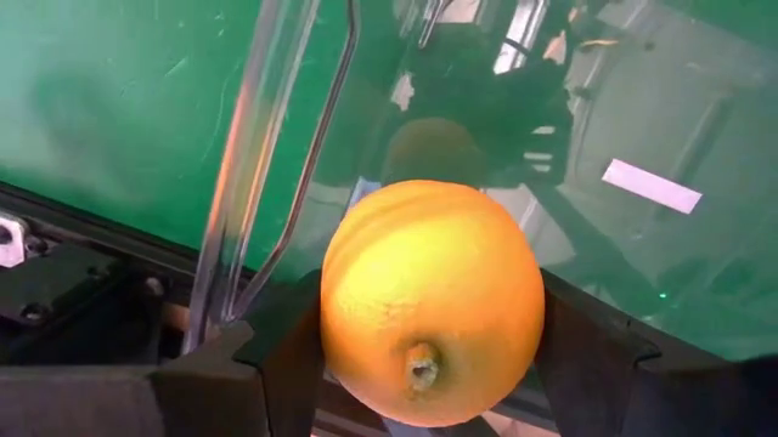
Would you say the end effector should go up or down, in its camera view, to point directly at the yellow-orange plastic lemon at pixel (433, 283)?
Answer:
up
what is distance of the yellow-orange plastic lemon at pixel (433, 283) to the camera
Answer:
around 8 centimeters
